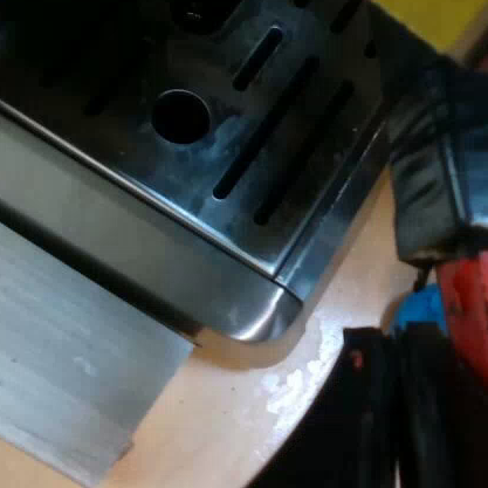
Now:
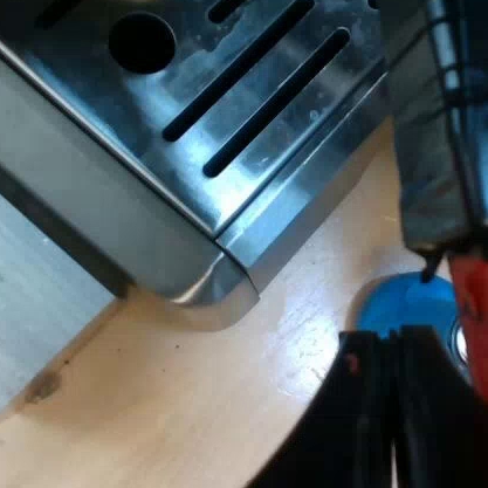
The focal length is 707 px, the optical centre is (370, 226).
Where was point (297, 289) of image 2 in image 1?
[330, 318]
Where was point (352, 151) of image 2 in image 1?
[373, 184]
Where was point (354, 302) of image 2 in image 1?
[380, 323]
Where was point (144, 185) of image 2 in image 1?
[204, 242]
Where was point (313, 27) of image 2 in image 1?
[321, 84]
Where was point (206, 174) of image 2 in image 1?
[256, 223]
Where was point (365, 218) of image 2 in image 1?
[378, 244]
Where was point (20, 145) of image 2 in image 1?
[88, 224]
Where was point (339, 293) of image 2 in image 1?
[366, 315]
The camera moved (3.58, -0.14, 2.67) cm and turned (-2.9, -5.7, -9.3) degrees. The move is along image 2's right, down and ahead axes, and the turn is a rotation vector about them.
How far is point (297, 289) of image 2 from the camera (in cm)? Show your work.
Same point in image 1: (330, 318)
Lens distortion: small
Without the rotation = (330, 318) rotated by (2.9, 5.7, 9.3) degrees = (389, 280)
Parallax in x = 389 - 297 = 92 px
Pixels from centre = 389 - 370 = 19 px
Depth = (focal length * move right - pixels from centre * move ahead) / parallax = (707 * 3.58 - 19 * 2.67) / 92 = (2531.06 - 50.73) / 92 = 2480.33 / 92 = 27.0 cm
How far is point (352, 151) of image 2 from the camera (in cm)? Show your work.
Same point in image 1: (373, 184)
Lens distortion: small
Without the rotation = (373, 184) rotated by (2.9, 5.7, 9.3) degrees = (453, 155)
Parallax in x = 453 - 352 = 101 px
Pixels from centre = 453 - 370 = 83 px
Depth = (focal length * move right - pixels from centre * move ahead) / parallax = (707 * 3.58 - 83 * 2.67) / 101 = (2531.06 - 221.61) / 101 = 2309.45 / 101 = 22.9 cm
